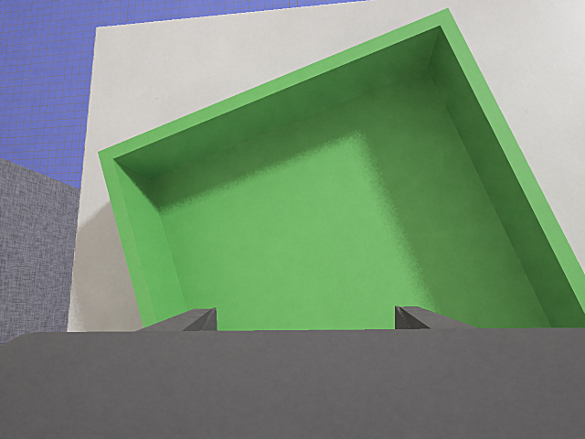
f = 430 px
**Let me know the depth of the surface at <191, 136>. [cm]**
23.7 centimeters

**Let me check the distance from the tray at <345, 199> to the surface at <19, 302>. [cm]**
61.1 centimeters

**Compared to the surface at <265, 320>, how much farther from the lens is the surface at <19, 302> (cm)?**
40.3 centimeters

